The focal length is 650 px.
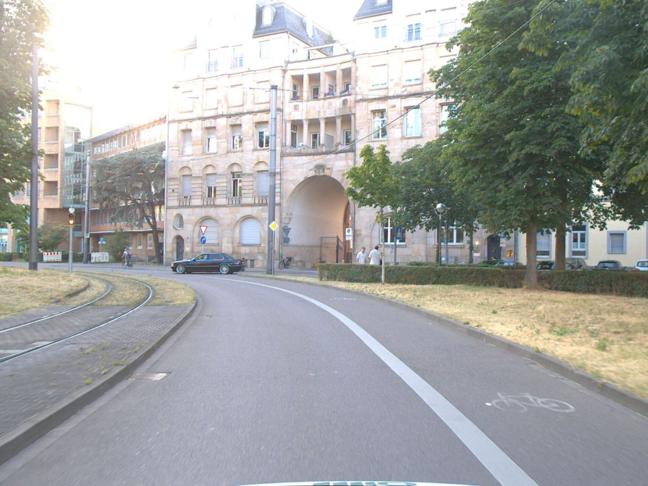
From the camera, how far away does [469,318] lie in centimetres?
1601

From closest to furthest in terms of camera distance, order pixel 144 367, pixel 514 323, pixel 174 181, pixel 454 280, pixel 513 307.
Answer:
1. pixel 144 367
2. pixel 514 323
3. pixel 513 307
4. pixel 454 280
5. pixel 174 181

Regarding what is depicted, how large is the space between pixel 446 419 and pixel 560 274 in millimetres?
22122

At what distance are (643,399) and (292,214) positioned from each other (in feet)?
170

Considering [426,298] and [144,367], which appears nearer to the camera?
[144,367]

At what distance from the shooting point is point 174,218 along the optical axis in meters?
63.9

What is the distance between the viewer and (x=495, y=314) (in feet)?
54.7

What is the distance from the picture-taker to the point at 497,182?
22.5 metres

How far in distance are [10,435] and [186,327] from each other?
913 cm

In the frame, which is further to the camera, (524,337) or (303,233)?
(303,233)

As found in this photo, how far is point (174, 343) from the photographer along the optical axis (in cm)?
1254

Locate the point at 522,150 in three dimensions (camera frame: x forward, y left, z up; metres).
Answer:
(20.29, -6.18, 2.74)

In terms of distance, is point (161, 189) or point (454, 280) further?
point (161, 189)

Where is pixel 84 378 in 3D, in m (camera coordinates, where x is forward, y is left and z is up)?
(8.89, 3.23, -1.75)

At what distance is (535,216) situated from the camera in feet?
68.5

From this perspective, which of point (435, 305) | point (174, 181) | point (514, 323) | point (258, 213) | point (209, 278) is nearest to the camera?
point (514, 323)

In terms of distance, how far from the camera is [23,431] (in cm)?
615

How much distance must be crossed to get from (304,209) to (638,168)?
153ft

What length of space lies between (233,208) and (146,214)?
10.1 metres

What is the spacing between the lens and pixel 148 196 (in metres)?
65.5

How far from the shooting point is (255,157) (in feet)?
195

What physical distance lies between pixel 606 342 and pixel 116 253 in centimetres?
6732

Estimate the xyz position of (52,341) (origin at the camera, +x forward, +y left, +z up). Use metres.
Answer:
(12.90, 5.33, -1.84)
